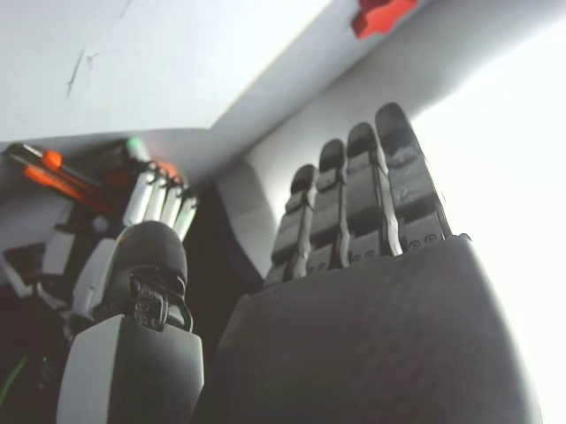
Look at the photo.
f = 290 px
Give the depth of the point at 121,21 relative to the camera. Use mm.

150

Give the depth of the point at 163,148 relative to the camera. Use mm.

328

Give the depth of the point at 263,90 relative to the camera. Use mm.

316

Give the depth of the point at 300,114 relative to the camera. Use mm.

440

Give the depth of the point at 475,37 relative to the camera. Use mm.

312

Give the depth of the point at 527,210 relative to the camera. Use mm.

366

